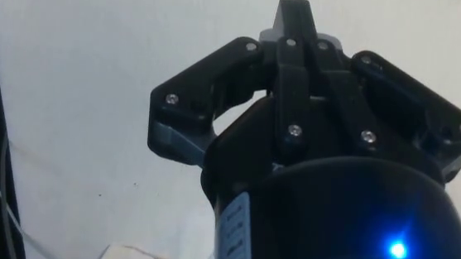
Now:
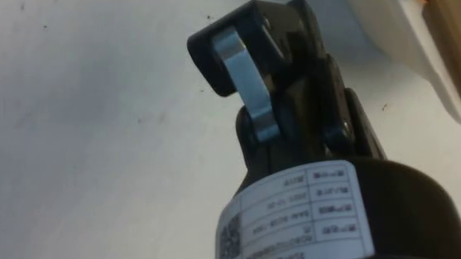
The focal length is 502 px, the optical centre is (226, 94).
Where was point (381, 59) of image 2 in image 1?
out of view
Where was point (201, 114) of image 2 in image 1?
out of view
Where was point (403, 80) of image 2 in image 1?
out of view
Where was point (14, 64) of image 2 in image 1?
out of view
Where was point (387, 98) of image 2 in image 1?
out of view
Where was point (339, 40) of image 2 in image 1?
out of view
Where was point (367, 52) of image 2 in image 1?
out of view
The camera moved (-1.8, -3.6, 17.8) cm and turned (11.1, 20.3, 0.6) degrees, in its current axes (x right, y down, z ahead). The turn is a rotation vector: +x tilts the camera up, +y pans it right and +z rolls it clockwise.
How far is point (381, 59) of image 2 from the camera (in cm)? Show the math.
Same point in image 1: out of view, so can't triangulate
Estimated depth: about 44.0 cm
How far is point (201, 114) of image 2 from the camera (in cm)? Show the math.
Same point in image 1: out of view, so can't triangulate
Estimated depth: about 41.0 cm
